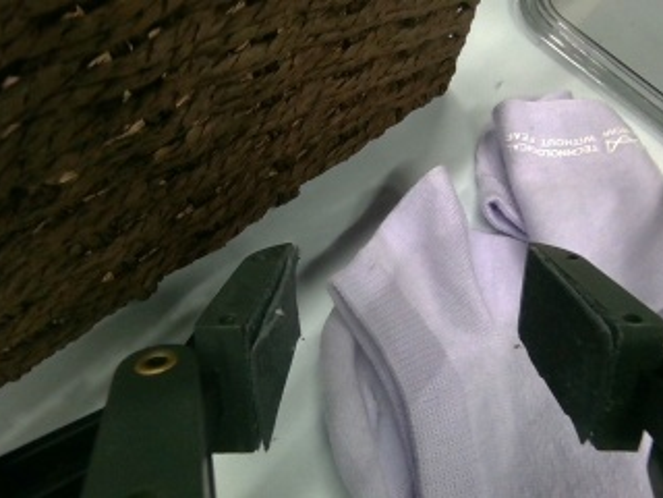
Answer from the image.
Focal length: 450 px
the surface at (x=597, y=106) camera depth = 15.4 cm
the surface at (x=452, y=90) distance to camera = 17.9 cm
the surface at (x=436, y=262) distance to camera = 11.9 cm
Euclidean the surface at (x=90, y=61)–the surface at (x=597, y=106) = 15.7 cm
